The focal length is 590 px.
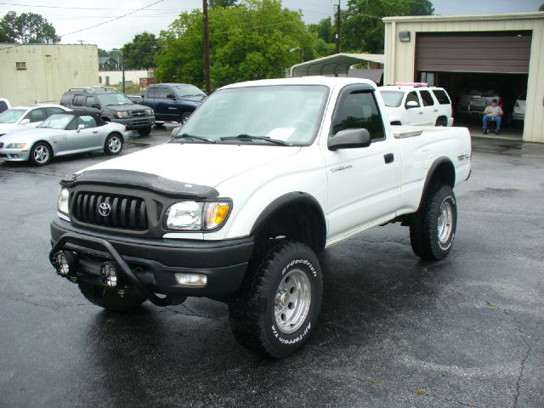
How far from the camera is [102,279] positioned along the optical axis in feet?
13.1

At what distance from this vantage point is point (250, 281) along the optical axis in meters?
4.02

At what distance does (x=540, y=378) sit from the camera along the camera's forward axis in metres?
3.92

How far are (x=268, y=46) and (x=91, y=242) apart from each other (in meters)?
54.7

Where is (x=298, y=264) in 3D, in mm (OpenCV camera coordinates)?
(194, 440, 4281)

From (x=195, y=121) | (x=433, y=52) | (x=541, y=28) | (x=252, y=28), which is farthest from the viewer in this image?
(x=252, y=28)

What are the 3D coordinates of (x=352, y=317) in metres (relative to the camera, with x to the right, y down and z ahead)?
(0.69, 0.97, 5.05)

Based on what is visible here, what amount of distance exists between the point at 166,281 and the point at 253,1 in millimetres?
58453

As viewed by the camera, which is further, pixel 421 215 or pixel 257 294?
pixel 421 215

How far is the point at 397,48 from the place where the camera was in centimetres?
2431

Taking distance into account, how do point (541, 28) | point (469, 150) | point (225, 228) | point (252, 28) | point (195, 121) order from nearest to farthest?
point (225, 228), point (195, 121), point (469, 150), point (541, 28), point (252, 28)

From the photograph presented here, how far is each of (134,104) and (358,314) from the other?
19549 millimetres

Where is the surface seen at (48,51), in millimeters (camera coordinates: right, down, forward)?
(-17360, -11871, 45969)

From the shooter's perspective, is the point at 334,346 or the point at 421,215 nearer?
the point at 334,346

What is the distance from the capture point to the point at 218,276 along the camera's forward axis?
376 cm

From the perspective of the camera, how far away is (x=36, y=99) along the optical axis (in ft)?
151

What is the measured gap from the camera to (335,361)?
4230 mm

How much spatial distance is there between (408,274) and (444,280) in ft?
1.26

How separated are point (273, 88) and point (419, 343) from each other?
8.34ft

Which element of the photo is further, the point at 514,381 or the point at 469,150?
the point at 469,150

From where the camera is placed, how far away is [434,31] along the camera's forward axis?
23141 millimetres

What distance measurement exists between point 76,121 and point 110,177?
13618 millimetres

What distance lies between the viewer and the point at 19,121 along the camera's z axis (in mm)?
17734
